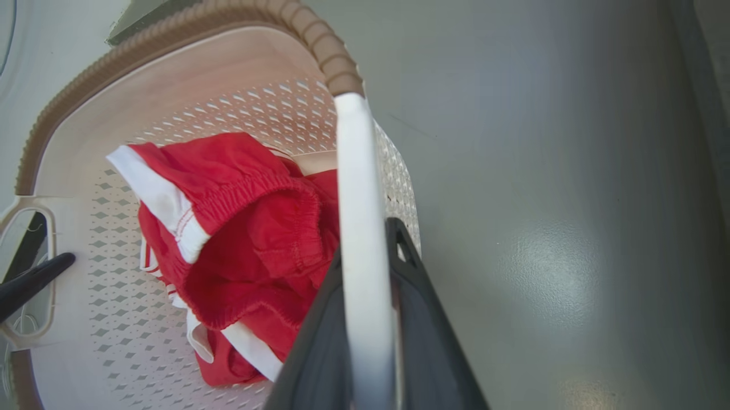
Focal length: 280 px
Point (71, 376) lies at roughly 19.3 centimeters from the camera.
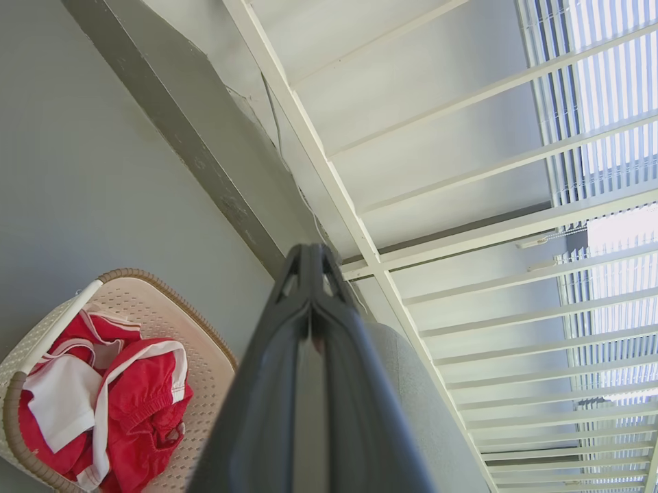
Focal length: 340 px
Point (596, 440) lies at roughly 144.0 centimeters from the camera.
